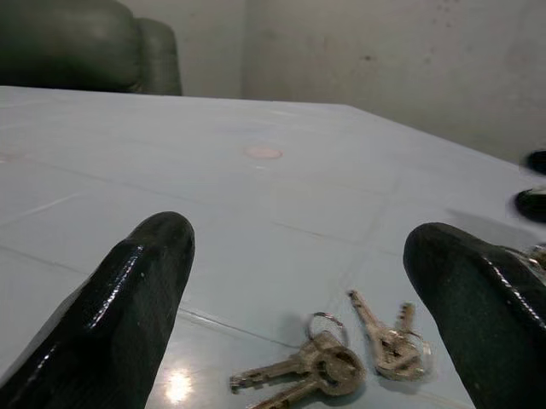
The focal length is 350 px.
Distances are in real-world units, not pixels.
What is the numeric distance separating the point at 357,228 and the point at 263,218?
7.9cm

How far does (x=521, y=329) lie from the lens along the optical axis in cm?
6.1

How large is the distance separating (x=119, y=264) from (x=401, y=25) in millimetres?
974

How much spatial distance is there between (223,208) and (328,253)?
100 millimetres

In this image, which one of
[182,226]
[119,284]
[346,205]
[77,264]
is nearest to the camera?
[119,284]

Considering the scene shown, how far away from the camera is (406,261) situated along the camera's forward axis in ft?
0.339

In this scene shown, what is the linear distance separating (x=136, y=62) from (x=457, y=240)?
1278 mm

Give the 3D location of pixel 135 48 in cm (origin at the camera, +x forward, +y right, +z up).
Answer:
(112.2, -47.2, 51.7)

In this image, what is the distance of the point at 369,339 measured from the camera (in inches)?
6.98

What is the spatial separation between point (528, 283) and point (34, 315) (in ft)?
0.653

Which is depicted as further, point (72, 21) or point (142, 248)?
point (72, 21)

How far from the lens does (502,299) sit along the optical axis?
0.214 ft

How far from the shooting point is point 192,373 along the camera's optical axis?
5.90 inches

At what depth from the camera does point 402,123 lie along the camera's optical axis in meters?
0.877

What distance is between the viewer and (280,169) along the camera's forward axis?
403mm

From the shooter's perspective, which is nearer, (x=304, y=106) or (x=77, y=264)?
(x=77, y=264)

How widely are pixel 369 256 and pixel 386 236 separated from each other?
4.0 cm

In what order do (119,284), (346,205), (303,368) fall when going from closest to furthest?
(119,284), (303,368), (346,205)

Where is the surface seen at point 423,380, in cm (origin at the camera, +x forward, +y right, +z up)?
(16.0, 6.7, -8.1)

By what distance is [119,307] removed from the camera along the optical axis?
0.201 feet

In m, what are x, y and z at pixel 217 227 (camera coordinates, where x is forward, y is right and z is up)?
(0.264, -0.046, -0.017)

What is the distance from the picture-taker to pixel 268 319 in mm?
185

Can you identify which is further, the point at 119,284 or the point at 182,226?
the point at 182,226
